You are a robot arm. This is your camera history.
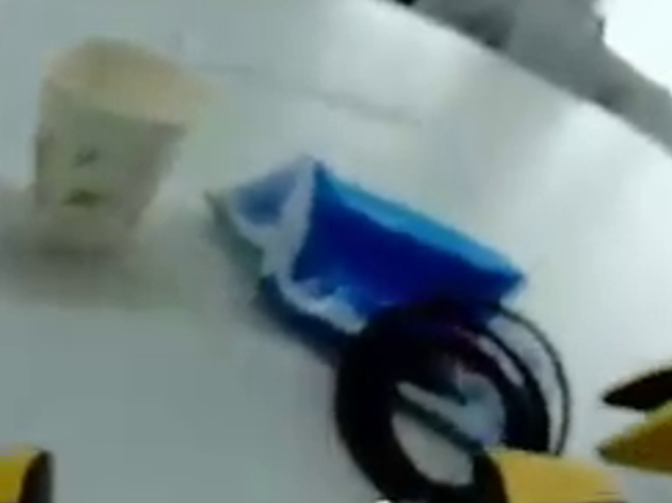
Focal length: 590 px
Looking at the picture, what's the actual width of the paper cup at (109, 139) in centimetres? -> 5.8
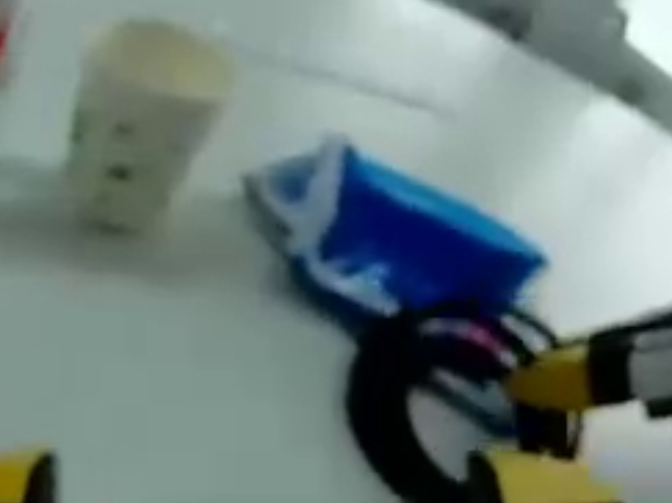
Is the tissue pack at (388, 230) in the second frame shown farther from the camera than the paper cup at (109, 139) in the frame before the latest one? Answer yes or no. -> yes
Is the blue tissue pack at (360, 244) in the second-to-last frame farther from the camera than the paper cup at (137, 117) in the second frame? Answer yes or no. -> yes
